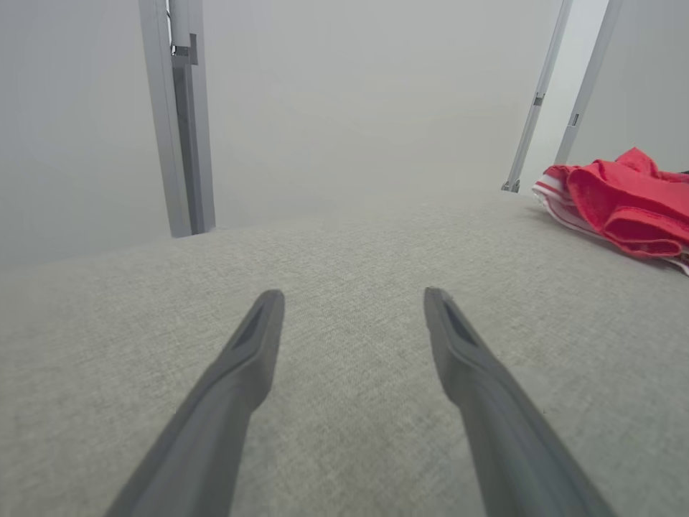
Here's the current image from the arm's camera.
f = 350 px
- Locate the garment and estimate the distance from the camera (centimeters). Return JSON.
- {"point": [654, 216], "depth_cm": 28.2}
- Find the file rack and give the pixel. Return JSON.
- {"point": null}
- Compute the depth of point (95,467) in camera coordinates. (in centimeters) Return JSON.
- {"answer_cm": 9.7}
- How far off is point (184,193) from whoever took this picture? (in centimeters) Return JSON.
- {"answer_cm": 49.7}
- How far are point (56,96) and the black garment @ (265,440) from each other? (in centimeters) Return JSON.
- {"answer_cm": null}
